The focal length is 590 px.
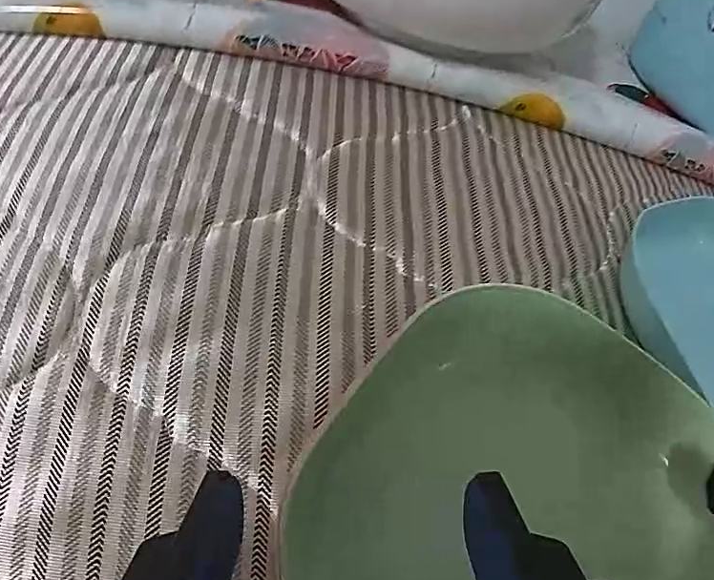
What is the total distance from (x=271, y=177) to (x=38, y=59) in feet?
0.469

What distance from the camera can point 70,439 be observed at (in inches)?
6.26

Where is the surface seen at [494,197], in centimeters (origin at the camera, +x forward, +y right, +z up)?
(26.6, 6.4, 4.3)

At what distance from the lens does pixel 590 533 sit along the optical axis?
174mm

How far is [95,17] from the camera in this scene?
9.90 inches

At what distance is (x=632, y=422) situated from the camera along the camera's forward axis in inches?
7.40

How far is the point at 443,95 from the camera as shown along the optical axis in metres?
0.296

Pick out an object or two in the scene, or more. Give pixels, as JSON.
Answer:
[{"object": "green plate", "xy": [507, 467]}]

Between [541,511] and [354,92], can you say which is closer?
[541,511]

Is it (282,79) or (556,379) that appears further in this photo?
(282,79)

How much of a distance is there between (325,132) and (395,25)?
0.247 ft

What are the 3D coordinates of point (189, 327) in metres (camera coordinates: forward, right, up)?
(0.191, -0.056, -0.012)

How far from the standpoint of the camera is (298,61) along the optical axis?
278 mm

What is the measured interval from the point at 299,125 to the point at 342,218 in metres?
0.057

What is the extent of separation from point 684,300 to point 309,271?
182 millimetres

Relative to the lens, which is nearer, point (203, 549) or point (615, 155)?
point (203, 549)

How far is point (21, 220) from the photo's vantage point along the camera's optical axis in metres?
0.198

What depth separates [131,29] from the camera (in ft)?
0.849
